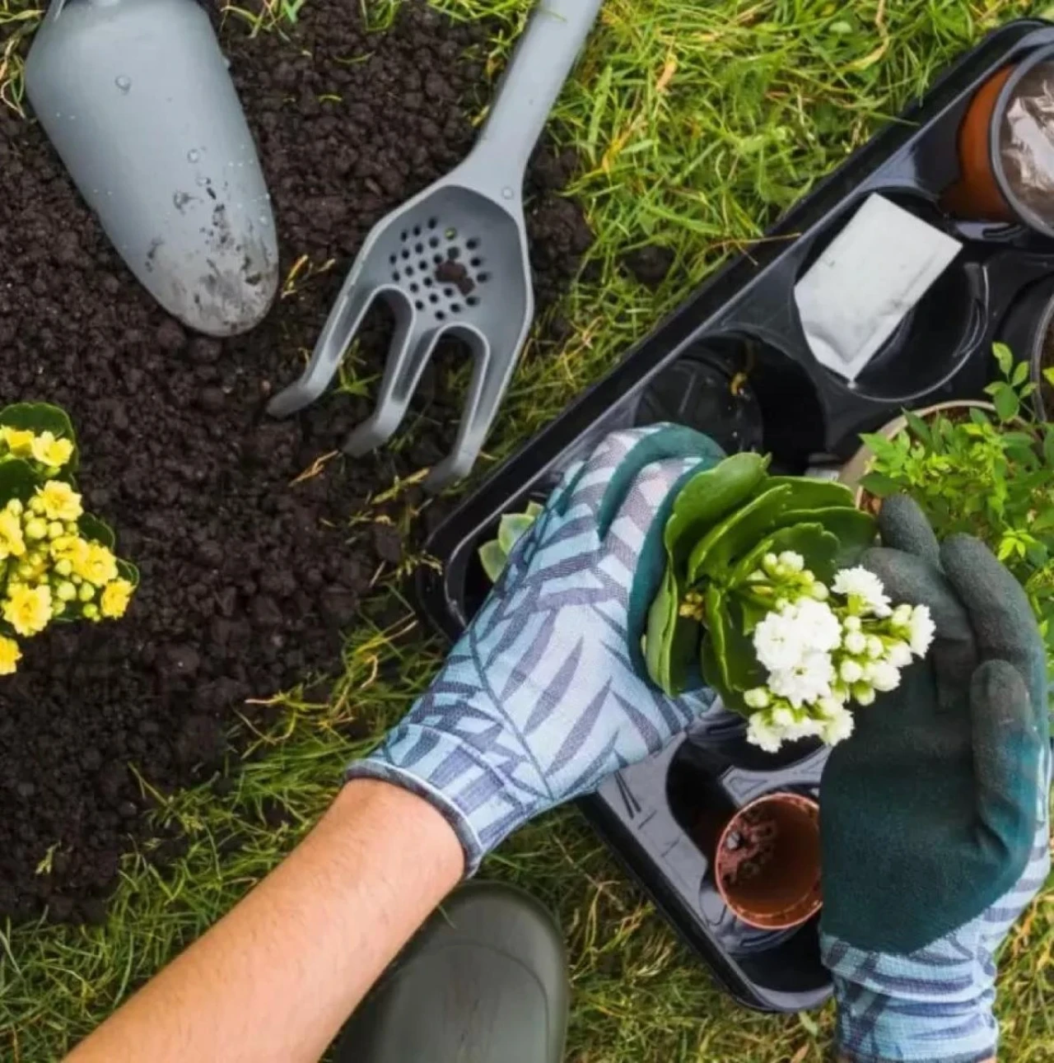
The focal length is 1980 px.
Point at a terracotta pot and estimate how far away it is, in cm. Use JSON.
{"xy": [980, 159], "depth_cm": 90.9}
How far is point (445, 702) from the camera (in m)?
0.849
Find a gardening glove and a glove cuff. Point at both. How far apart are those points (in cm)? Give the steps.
Gardening glove: pixel (554, 652), depth ≈ 84.4 cm
Glove cuff: pixel (447, 785), depth ≈ 81.5 cm
Gap in the image plane ≈ 7.0 cm
Depth gap = 84.4 - 81.5 = 2.9 cm
Straight-line distance = √(gap in the image plane² + depth gap²) = √(7.0² + 2.9²) = 7.6 cm
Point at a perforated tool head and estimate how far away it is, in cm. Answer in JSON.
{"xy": [430, 305], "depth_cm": 92.2}
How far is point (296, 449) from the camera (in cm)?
92.6
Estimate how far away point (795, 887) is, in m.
0.927
